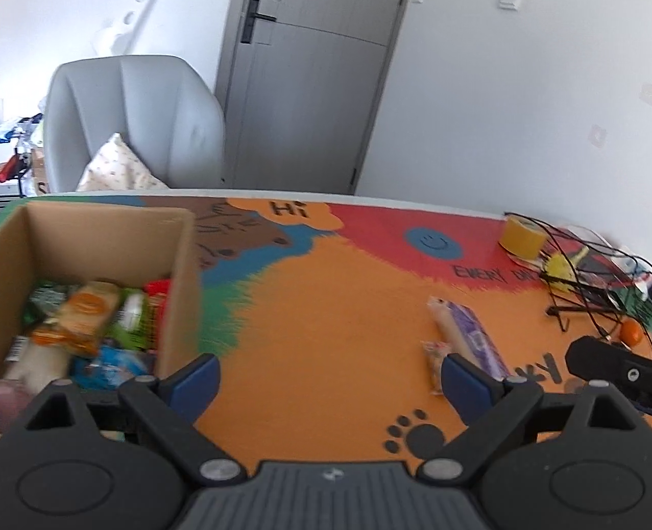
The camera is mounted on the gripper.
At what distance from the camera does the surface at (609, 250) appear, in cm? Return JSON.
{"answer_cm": 71.5}
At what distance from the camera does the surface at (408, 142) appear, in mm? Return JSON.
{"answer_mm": 1689}
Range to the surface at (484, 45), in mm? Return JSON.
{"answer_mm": 1157}
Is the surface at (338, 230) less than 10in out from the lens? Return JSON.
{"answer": false}
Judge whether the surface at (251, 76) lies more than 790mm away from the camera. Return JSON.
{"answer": true}
